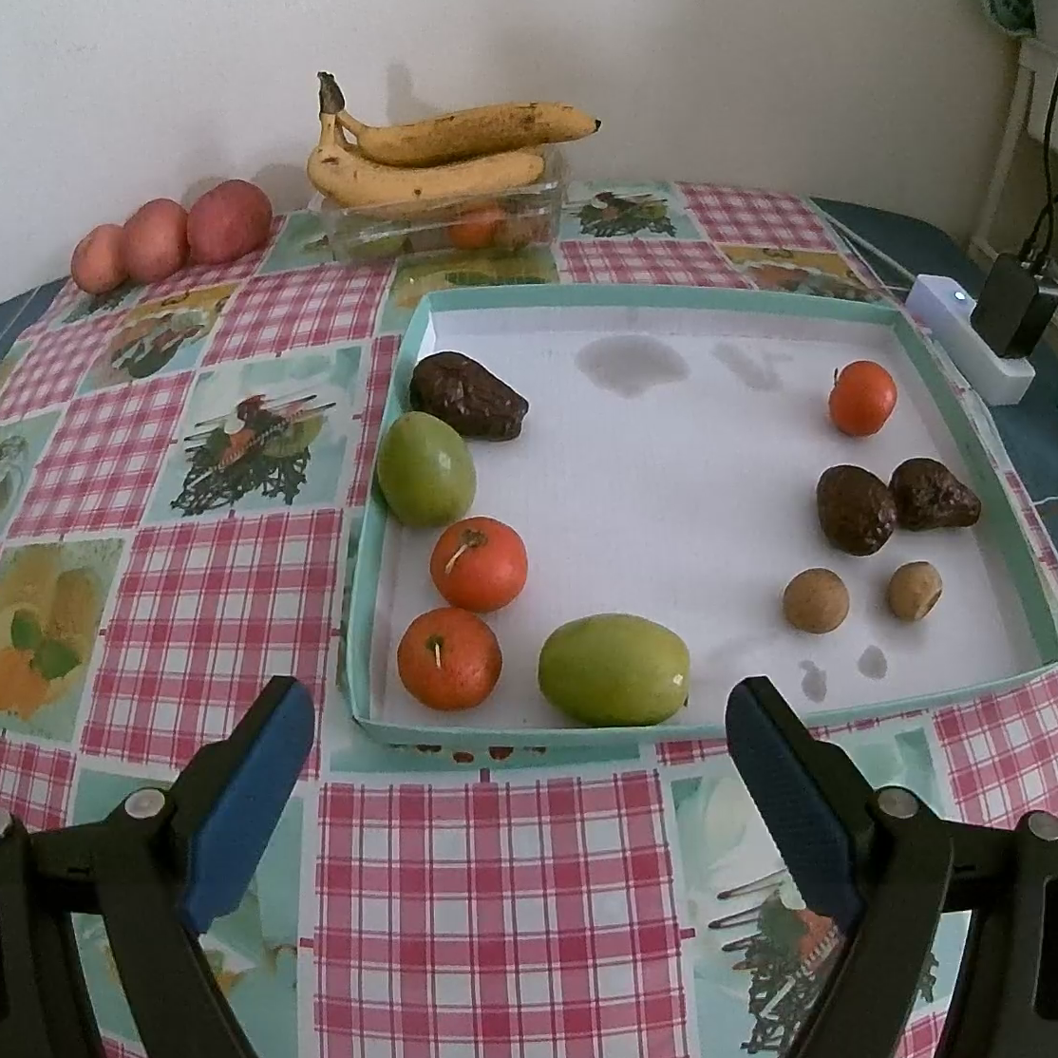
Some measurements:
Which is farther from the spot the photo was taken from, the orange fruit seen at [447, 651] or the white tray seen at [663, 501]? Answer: The white tray.
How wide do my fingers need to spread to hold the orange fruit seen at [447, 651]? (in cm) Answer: 3.5 cm.
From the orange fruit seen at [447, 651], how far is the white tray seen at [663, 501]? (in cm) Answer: 11.8 cm.
